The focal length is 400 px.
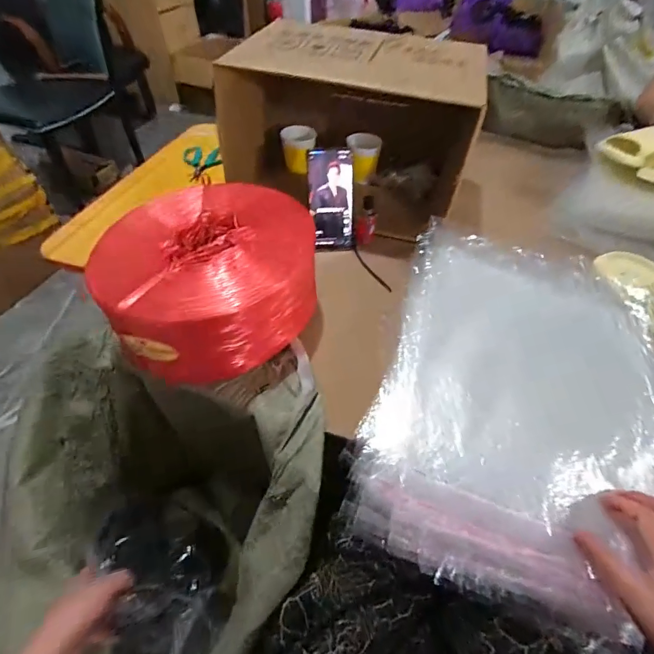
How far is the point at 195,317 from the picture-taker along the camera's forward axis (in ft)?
1.573

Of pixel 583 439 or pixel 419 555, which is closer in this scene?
pixel 419 555

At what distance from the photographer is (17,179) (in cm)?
146.5

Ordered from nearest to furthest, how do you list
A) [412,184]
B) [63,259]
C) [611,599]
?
[611,599]
[63,259]
[412,184]

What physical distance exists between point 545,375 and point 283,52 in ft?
2.252

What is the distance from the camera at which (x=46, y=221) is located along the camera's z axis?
1.576 meters

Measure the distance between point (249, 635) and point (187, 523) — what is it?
254 mm

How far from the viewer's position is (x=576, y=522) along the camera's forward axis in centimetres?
44.4

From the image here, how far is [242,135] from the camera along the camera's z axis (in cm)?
73.6

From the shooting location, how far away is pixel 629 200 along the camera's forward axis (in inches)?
32.79

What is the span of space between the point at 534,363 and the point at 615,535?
11.47 inches

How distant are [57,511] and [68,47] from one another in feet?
7.451

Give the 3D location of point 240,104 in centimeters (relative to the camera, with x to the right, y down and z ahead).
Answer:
(-15.2, -39.2, 70.8)

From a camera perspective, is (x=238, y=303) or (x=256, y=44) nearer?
(x=238, y=303)

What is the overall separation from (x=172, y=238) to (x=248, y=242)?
103 millimetres

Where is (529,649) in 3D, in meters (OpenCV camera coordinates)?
(0.210, 0.335, 0.417)

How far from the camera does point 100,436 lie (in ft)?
2.354

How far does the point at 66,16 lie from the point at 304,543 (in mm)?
2493

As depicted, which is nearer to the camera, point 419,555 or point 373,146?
point 419,555

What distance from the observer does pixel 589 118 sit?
40.95 inches

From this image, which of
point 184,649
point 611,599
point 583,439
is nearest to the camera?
point 611,599

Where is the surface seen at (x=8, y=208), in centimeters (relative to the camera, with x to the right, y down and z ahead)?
(-115.9, -42.9, 145.9)

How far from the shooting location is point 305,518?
46.3cm
